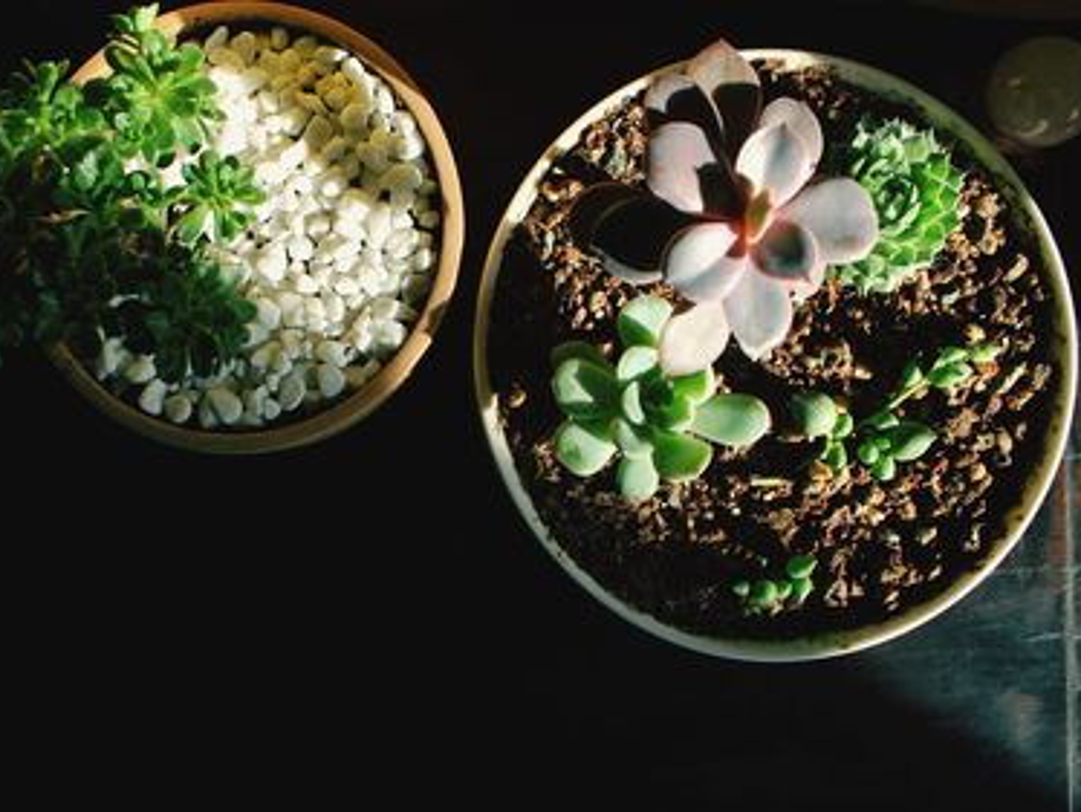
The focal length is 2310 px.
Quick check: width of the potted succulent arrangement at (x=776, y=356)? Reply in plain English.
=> The potted succulent arrangement at (x=776, y=356): about 7.9 inches.
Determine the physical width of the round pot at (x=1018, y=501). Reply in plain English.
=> Around 7.9 inches, I'd say.
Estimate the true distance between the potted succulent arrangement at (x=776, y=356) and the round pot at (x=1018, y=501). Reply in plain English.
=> About 3.7 inches.
